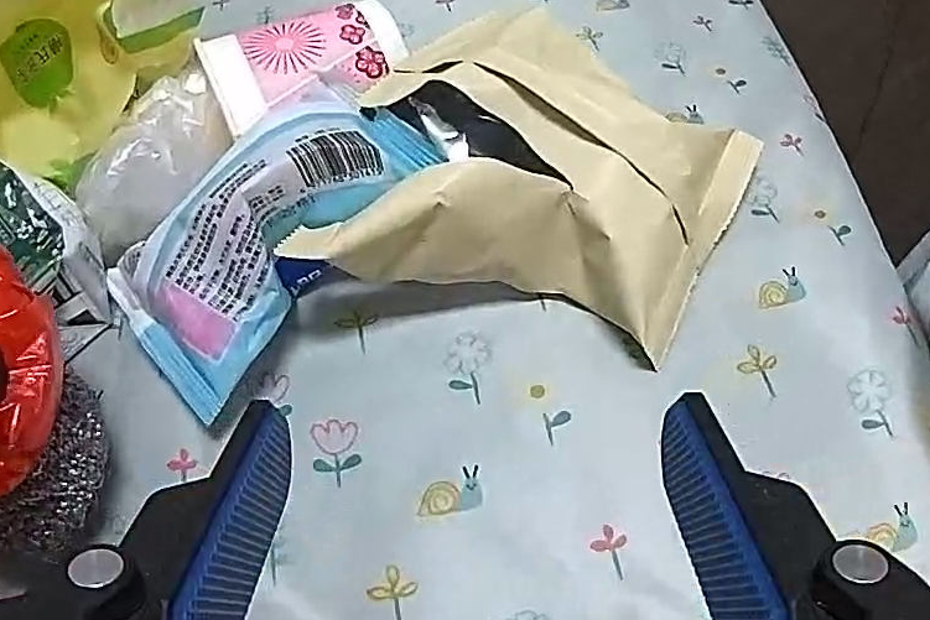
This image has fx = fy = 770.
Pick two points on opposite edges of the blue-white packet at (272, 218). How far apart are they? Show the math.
Physical size ≈ 11.1 cm
Endpoints: (150, 359), (363, 114)
Size in pixels = √((363 - 150)² + (359 - 114)²) = 325 px
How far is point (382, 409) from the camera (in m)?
0.243
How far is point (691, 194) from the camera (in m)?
0.259
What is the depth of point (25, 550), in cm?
18.2
